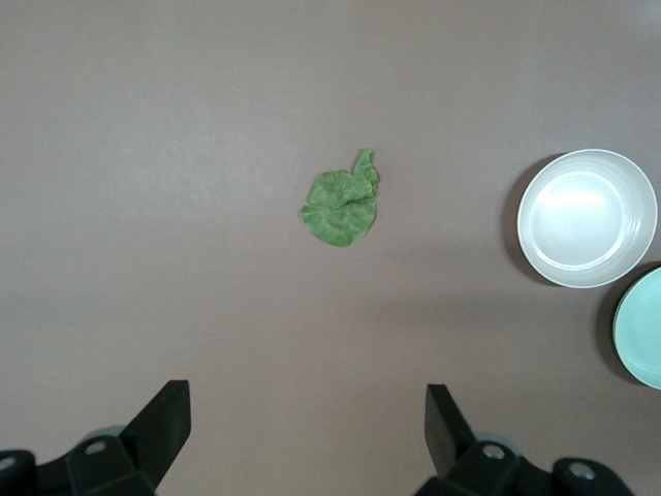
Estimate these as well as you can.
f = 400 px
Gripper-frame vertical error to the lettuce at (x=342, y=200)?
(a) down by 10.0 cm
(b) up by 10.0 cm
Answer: b
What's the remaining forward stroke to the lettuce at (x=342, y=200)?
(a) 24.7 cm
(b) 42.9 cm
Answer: b
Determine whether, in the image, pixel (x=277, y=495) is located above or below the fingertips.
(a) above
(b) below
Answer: b
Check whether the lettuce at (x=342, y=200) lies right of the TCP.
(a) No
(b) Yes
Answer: b
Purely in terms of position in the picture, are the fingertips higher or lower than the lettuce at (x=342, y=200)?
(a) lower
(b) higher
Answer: a
